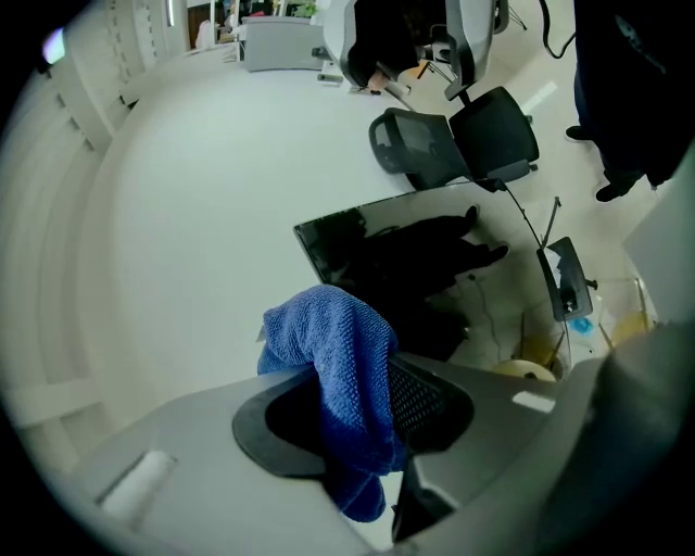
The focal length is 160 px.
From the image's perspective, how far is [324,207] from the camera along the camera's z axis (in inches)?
23.98

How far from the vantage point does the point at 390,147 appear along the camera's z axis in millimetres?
648

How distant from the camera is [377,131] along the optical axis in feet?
1.98

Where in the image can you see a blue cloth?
[337, 368]

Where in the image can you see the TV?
(403, 260)

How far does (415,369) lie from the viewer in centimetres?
6.9
